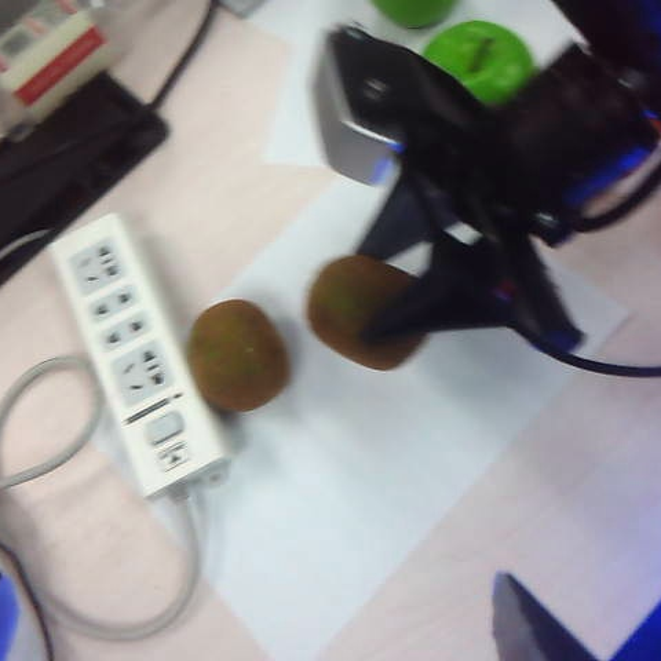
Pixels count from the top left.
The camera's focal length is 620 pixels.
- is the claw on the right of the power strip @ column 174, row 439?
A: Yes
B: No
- A
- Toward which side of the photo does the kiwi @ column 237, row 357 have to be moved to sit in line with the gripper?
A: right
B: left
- A
